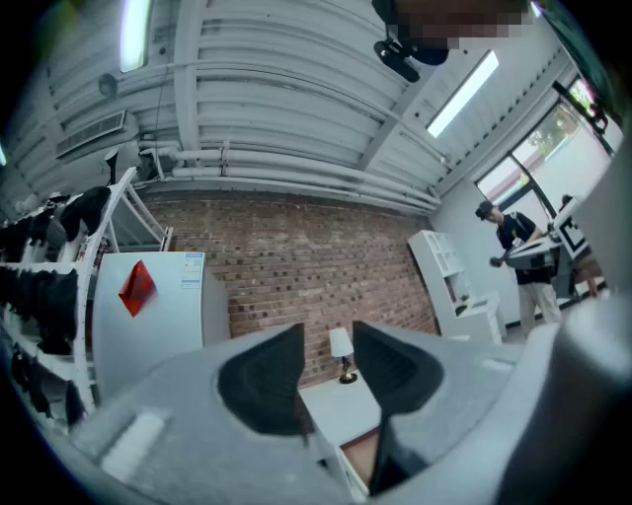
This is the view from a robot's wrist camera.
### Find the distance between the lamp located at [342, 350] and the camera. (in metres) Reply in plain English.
0.86 m or so.

